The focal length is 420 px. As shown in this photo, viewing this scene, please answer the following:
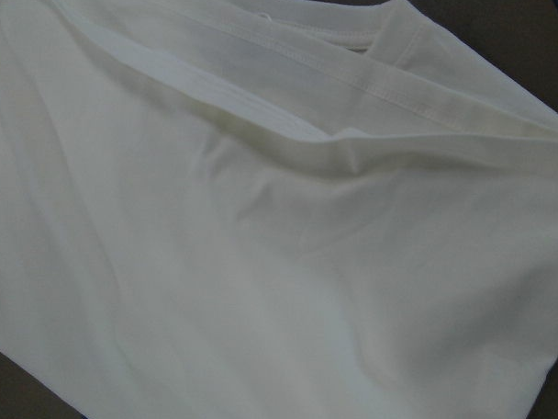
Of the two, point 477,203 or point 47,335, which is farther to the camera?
point 47,335

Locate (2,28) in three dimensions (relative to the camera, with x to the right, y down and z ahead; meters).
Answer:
(-0.222, -0.145, 0.339)

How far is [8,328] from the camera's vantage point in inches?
12.56

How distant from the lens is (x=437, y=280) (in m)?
0.229

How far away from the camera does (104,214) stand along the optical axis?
0.972 ft

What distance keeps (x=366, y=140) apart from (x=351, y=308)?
0.096 metres

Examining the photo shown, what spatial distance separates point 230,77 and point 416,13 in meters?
0.117

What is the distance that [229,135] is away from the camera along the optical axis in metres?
0.269

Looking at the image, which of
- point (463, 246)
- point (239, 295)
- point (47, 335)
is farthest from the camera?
point (47, 335)

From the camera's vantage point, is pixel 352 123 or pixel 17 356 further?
pixel 17 356

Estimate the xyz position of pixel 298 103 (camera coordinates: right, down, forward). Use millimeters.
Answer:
(12, -65, 259)

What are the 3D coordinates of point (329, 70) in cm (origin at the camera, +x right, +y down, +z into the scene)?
(3.1, -8.4, 25.4)

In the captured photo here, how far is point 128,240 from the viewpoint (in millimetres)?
289

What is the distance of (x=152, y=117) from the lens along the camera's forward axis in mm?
293

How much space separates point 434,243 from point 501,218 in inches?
1.44

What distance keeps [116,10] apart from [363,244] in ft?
0.786

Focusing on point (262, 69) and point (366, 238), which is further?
point (262, 69)

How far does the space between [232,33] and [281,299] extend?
0.172 meters

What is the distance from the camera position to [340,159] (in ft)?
0.800

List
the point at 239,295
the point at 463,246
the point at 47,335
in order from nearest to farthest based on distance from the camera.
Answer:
the point at 463,246 → the point at 239,295 → the point at 47,335

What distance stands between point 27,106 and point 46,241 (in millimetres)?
106

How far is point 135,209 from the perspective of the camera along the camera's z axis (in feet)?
0.958

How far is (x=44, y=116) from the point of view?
12.57 inches
